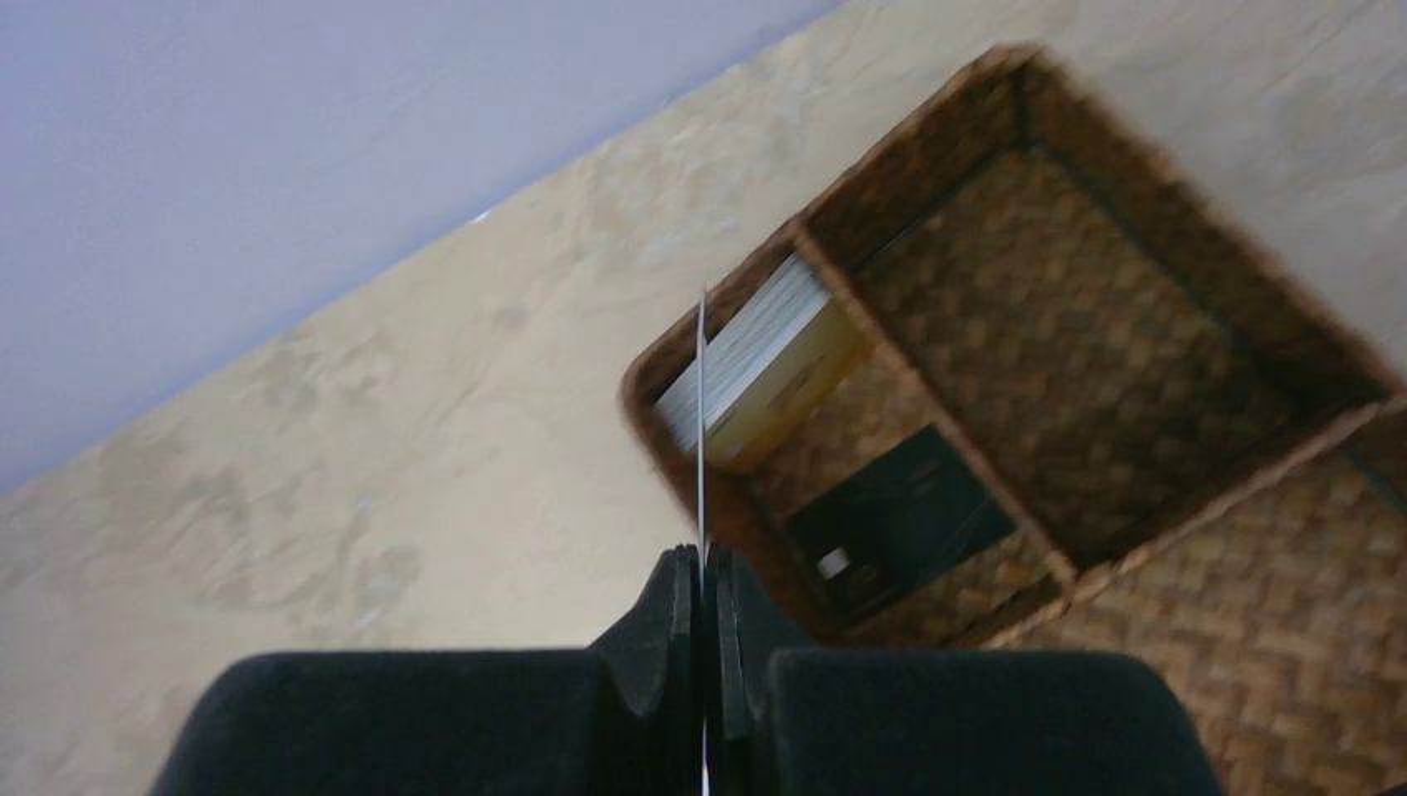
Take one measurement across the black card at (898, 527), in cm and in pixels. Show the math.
Real size: about 5.3 cm
Edges: (861, 470), (933, 580)
Size in the image = sqrt((933 - 861)^2 + (580 - 470)^2) = 131 px
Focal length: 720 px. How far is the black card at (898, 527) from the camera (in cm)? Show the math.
Depth = focal length * real size / size in the image = 720 * 5.3 / 131 = 29.1 cm
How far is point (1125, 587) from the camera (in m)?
0.263
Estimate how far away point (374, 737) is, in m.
0.031
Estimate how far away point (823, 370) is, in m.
0.303
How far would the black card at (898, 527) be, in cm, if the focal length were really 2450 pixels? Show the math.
Depth = focal length * real size / size in the image = 2450 * 5.3 / 131 = 99.1 cm
